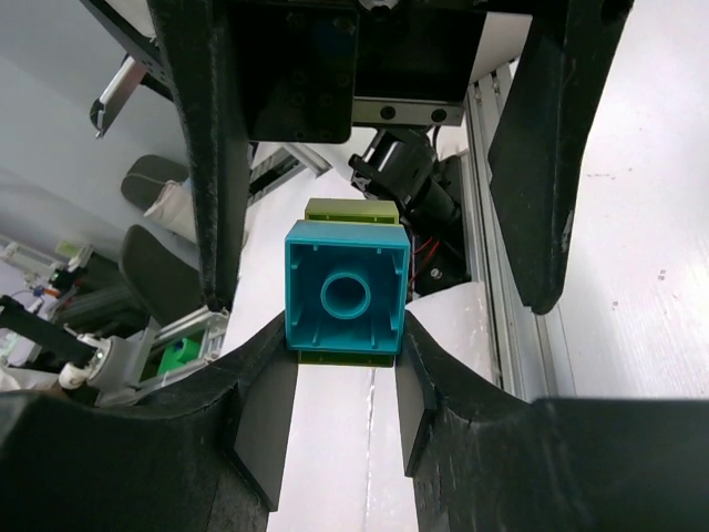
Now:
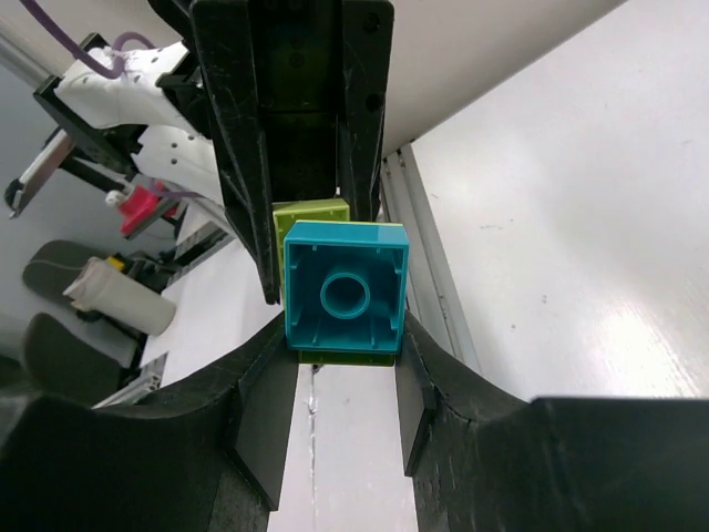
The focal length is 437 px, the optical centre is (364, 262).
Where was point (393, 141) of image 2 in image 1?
[490, 62]
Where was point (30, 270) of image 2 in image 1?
[127, 183]
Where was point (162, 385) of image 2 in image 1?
[233, 310]
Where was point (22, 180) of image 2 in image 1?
[102, 99]
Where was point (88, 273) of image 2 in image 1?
[165, 196]
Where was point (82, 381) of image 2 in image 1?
[171, 290]
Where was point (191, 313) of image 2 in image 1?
[262, 241]
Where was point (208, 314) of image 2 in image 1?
[278, 244]
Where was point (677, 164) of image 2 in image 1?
out of view
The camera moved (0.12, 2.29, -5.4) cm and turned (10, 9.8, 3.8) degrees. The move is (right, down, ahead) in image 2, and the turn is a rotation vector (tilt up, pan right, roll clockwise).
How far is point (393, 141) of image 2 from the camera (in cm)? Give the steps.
Match in image 1: (490, 62)
Lens distortion: small
Without the rotation = (490, 62) rotated by (-10, -9.8, -3.8) degrees = (397, 148)
Shift in y = 148 − 141 = 7 px, too small to triangulate
Depth ≈ 78.8 cm
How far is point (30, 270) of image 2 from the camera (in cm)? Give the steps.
Match in image 1: (127, 183)
Lens distortion: small
Without the rotation = (127, 183) rotated by (-10, -9.8, -3.8) degrees = (21, 276)
Shift in x = 21 − 30 = -9 px, too small to triangulate
Depth ≈ 243.3 cm
